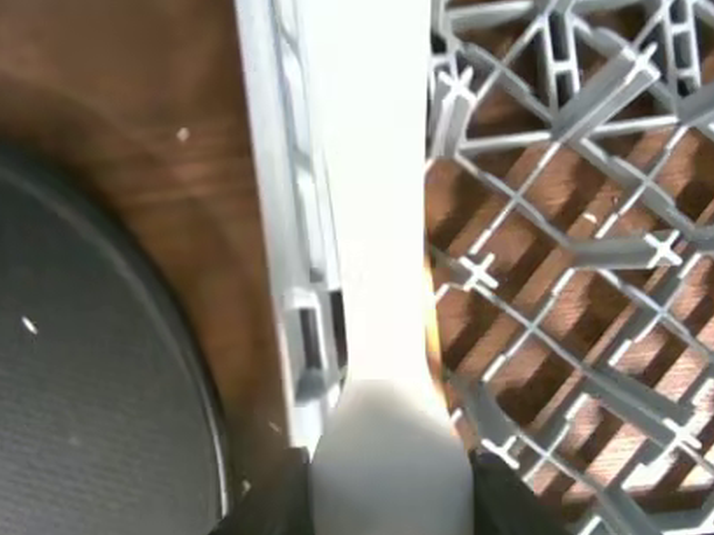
### Less than 20 centimetres from the camera: is that where the surface at (478, 180) is? Return JSON.
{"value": false}

### Can you tell me which is farther away, the surface at (468, 187) or the white utensil handle located at (385, 450)? Return JSON.
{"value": "surface at (468, 187)"}

### Work out how far the surface at (111, 48) is from the camera's viewpoint. Measure in centimeters. Return JSON.
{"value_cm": 26.4}

### Need depth of the surface at (711, 534) from the camera. Measure in centimeters. Return JSON.
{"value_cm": 23.7}

